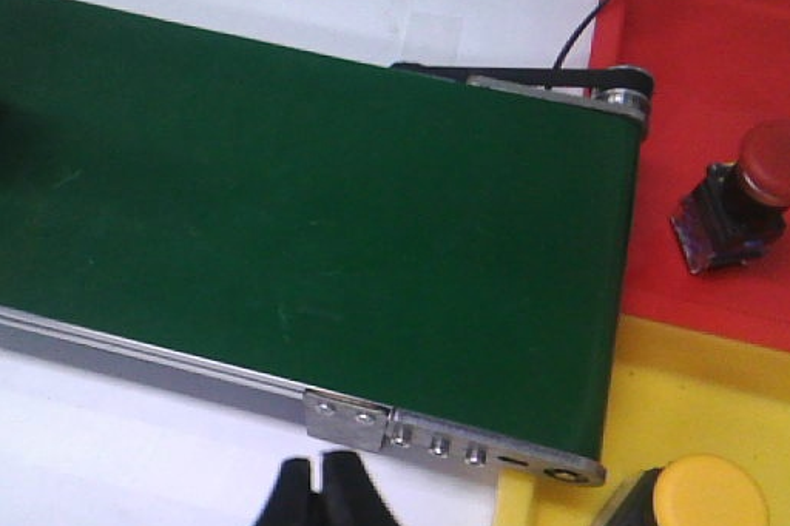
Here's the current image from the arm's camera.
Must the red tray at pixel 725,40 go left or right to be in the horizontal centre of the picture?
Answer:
Left.
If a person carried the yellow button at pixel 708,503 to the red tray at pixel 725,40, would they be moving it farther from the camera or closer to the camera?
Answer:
Farther.
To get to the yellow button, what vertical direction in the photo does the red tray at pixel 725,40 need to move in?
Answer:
Down.
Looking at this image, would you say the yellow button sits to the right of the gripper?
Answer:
Yes.
